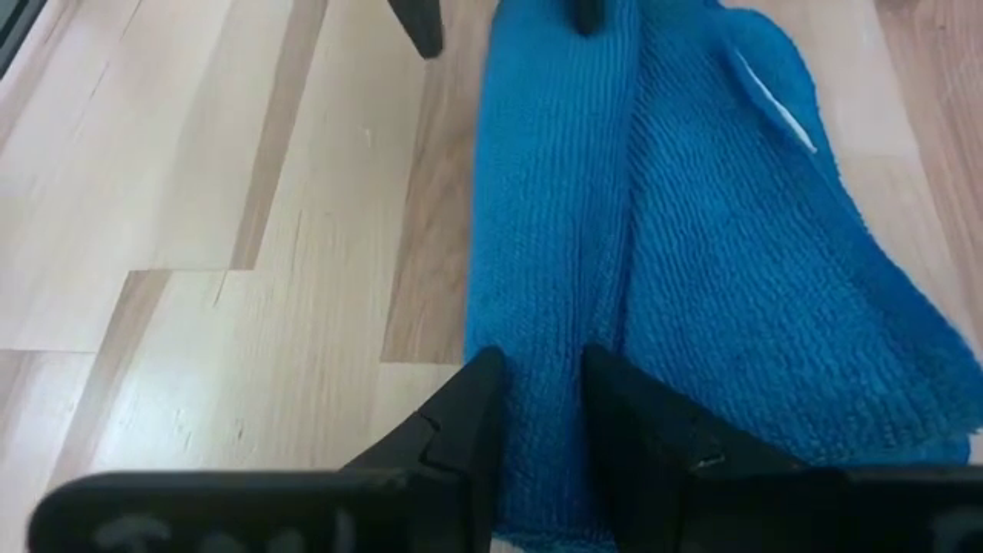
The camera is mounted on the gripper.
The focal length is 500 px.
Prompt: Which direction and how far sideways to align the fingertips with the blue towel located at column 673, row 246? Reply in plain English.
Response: 3 cm to the right to line up with the blue towel located at column 673, row 246.

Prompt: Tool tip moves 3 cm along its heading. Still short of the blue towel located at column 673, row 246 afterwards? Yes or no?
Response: no

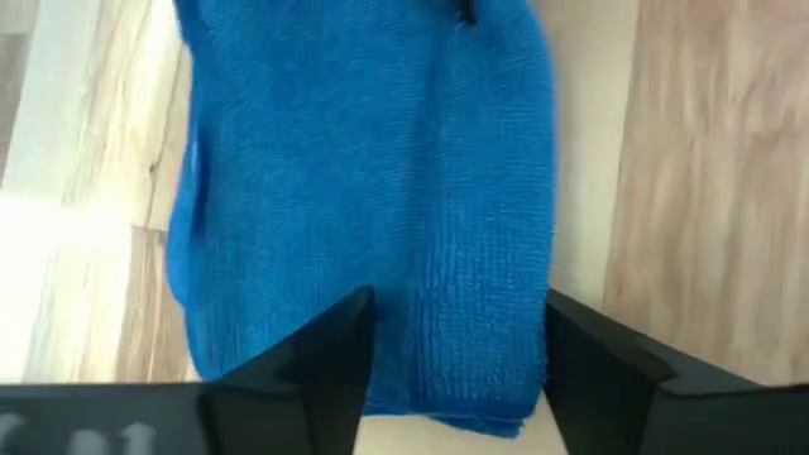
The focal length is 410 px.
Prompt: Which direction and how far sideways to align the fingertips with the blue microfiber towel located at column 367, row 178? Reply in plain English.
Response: 2 cm to the left to line up with the blue microfiber towel located at column 367, row 178.

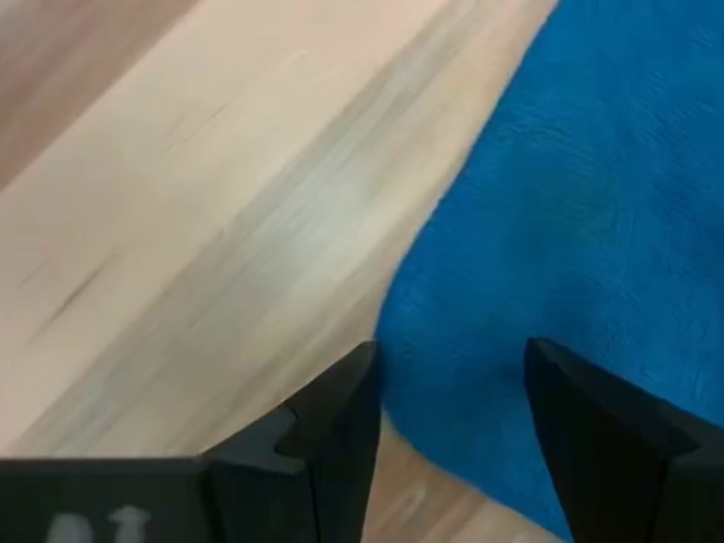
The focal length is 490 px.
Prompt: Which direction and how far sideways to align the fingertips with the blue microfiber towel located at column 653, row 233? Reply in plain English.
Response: 5 cm to the right to line up with the blue microfiber towel located at column 653, row 233.

